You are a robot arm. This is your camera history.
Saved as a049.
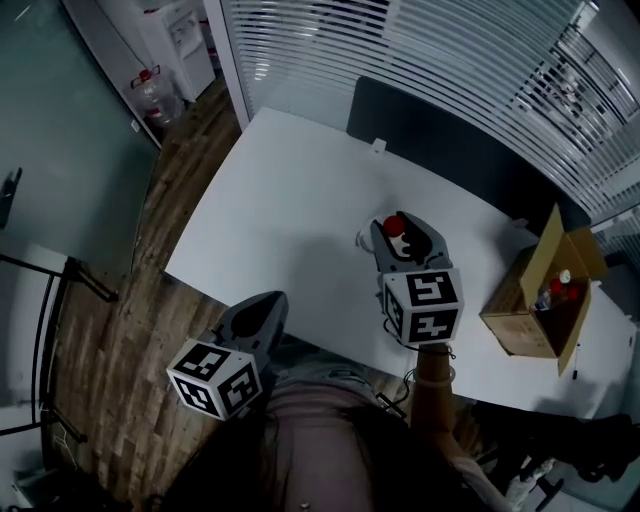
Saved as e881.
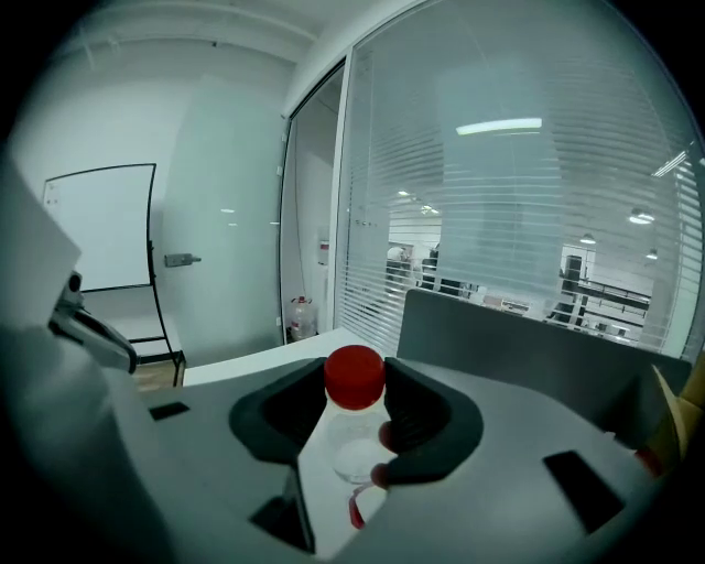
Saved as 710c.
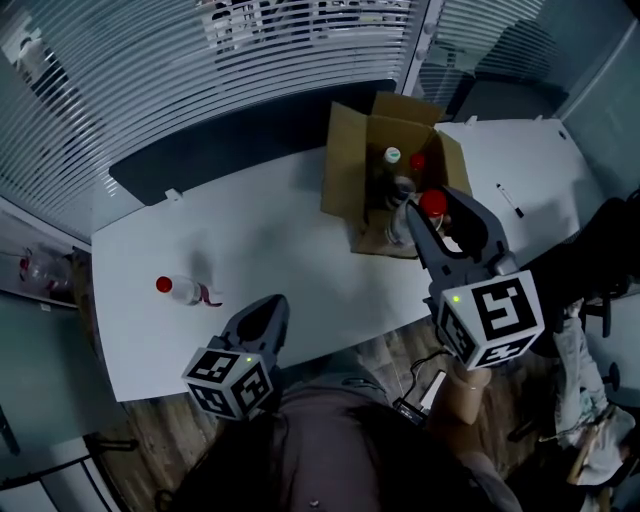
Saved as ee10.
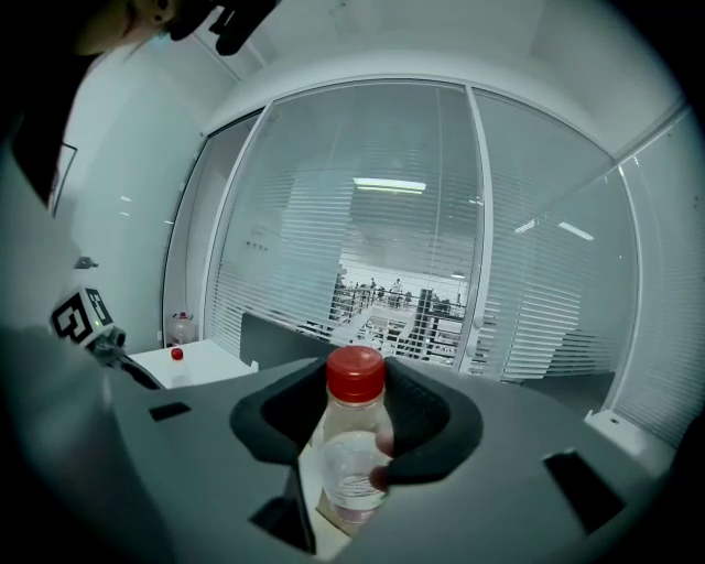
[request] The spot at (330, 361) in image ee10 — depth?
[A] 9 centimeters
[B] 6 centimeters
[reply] [A] 9 centimeters
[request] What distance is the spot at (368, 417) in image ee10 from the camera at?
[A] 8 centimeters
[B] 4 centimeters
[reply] [A] 8 centimeters
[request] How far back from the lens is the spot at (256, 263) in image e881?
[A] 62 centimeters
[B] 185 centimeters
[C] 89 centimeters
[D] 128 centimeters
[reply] [D] 128 centimeters
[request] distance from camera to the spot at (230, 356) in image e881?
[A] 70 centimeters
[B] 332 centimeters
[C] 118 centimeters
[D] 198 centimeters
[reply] [C] 118 centimeters
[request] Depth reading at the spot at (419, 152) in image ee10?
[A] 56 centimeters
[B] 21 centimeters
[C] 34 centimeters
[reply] [A] 56 centimeters
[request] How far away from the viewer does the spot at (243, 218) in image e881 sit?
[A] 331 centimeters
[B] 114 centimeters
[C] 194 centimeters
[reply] [B] 114 centimeters
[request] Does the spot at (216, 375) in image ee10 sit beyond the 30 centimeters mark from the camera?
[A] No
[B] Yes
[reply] [B] Yes
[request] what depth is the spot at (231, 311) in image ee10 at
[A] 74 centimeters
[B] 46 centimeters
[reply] [A] 74 centimeters
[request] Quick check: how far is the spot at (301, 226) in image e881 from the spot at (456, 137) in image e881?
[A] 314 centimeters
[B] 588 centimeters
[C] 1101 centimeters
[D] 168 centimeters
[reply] [D] 168 centimeters
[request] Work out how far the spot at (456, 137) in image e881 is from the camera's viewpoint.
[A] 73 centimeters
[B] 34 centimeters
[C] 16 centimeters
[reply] [B] 34 centimeters
